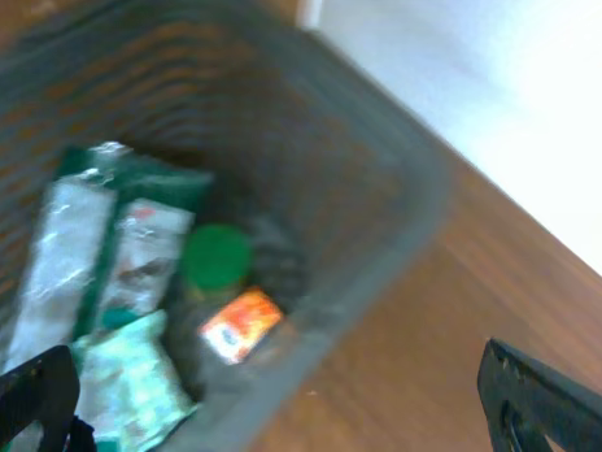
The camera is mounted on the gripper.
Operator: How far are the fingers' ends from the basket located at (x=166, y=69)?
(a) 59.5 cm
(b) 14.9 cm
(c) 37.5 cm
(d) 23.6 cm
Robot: (c)
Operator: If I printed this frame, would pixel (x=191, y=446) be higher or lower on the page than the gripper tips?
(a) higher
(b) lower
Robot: (b)
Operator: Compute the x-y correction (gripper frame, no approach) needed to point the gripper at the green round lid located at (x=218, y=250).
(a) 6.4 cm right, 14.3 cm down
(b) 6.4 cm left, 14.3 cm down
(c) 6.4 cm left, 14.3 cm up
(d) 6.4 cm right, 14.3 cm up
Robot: (b)
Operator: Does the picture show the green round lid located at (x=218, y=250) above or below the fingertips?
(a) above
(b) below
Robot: (a)
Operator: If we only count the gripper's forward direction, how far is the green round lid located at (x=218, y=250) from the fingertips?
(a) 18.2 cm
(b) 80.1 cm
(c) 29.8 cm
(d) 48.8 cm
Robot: (c)
